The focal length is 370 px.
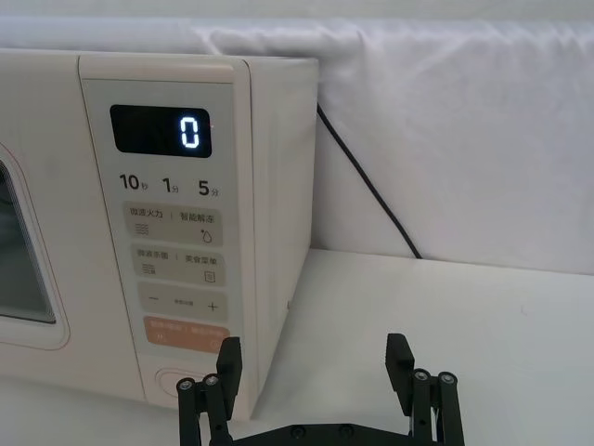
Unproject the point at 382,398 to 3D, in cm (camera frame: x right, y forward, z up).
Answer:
(7.2, 30.1, -14.3)

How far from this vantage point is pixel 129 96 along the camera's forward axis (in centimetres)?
16.8

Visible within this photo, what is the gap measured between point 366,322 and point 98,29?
0.46 metres

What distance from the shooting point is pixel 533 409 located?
0.966ft

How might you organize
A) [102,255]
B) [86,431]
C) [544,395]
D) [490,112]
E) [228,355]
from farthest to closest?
[490,112]
[544,395]
[86,431]
[102,255]
[228,355]

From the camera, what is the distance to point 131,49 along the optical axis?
0.43 meters

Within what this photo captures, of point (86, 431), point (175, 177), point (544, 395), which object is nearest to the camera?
point (175, 177)

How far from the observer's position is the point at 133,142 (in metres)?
0.18

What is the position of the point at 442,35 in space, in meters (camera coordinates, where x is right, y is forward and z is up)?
(0.155, 0.384, 0.201)

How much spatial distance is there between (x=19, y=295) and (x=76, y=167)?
12.4 cm

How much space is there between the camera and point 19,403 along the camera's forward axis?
282 mm

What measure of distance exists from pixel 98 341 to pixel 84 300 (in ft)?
0.11

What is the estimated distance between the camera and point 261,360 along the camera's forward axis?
0.859ft

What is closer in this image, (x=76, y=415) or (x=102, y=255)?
(x=102, y=255)

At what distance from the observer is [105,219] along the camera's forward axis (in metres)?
0.20

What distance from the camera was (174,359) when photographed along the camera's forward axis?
0.24 meters

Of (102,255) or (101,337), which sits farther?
(101,337)

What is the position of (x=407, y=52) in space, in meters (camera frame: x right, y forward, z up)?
(0.122, 0.396, 0.188)

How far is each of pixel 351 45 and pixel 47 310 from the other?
37.8cm

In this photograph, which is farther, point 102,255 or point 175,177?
point 102,255

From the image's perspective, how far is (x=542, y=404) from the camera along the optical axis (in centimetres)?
29.9

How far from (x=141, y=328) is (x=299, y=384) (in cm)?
14.7

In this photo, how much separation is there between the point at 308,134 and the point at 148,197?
0.770ft
